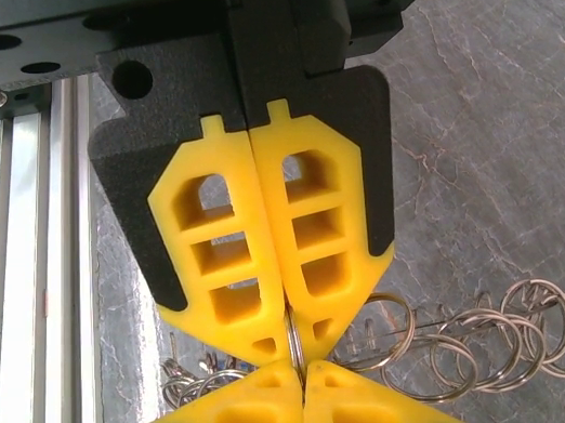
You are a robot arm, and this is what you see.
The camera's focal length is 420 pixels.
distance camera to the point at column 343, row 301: 9.7 cm
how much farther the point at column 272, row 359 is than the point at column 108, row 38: 2.4 cm
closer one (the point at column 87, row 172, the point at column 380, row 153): The point at column 380, row 153
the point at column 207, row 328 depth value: 9.3 cm
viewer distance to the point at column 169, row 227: 8.2 cm
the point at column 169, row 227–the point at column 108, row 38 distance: 3.5 cm
